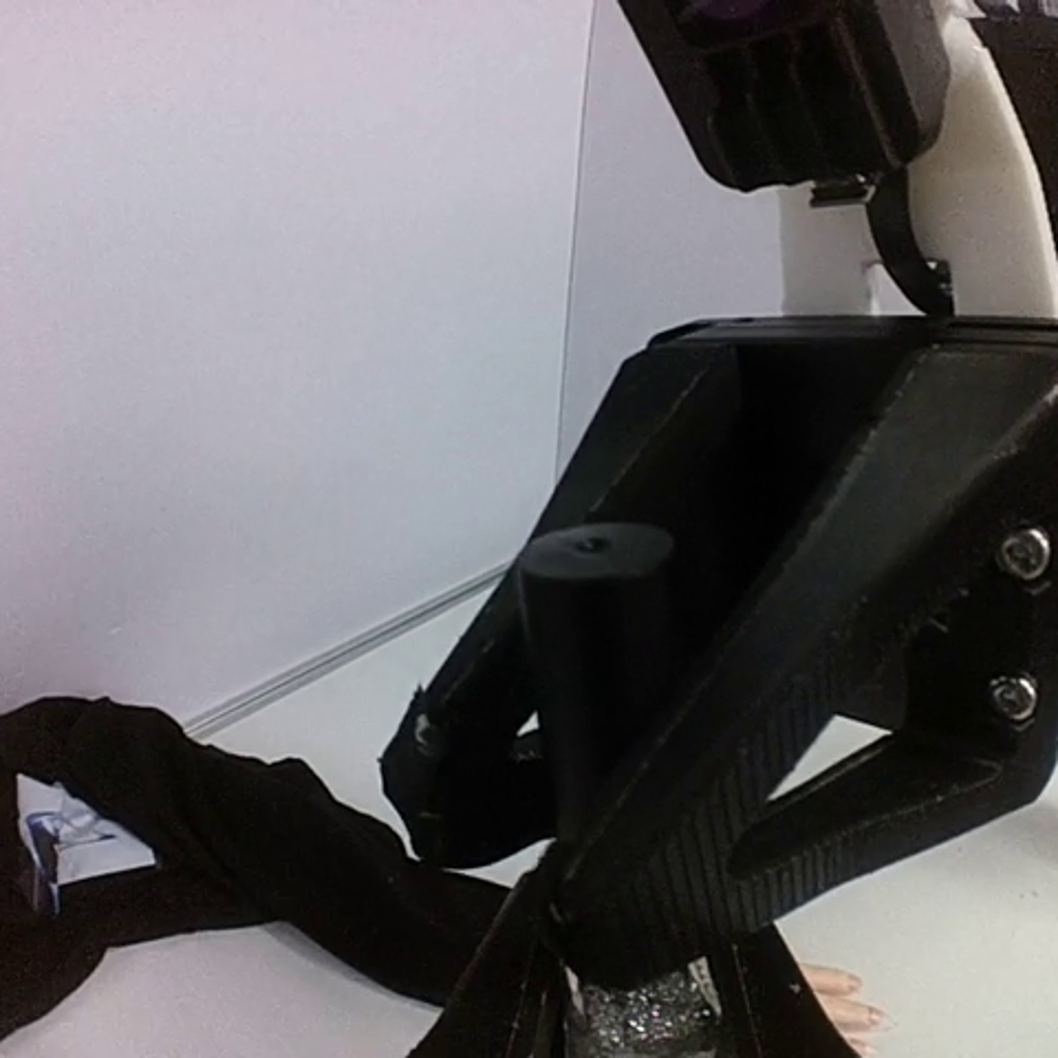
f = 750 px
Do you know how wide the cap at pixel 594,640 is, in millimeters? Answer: About 12 mm across.
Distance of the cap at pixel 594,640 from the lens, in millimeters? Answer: 66 mm, roughly.
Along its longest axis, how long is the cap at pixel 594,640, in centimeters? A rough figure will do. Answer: I make the cap at pixel 594,640 about 3 cm.
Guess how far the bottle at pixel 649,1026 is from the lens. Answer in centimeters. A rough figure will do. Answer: It's roughly 7 cm from the lens.
